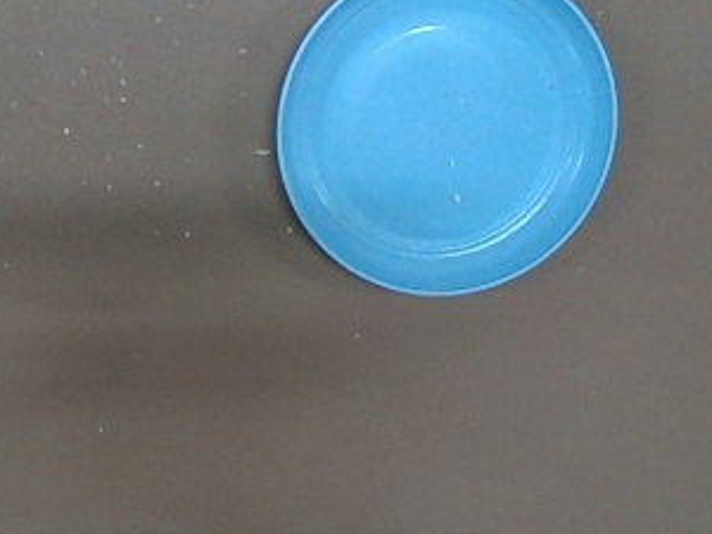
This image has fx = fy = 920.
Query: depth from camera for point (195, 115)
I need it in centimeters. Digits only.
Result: 53.5
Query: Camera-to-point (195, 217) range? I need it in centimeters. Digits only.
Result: 55.2
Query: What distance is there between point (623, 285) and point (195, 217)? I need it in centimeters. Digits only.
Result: 27.3
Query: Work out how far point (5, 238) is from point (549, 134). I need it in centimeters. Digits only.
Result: 33.3
